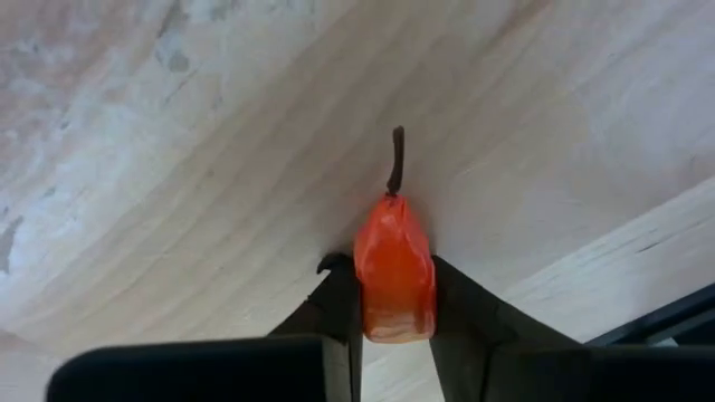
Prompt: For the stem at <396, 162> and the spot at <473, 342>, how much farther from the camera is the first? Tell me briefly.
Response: Looks like 25 mm.

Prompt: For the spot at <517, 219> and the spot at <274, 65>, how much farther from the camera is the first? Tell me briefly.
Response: Looks like 21 mm.

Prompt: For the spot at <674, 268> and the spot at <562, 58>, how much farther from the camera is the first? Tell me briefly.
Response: Looks like 29 mm.

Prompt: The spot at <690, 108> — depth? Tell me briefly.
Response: Its depth is about 85 mm.

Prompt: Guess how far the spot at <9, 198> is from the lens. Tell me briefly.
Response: Its depth is about 93 mm.

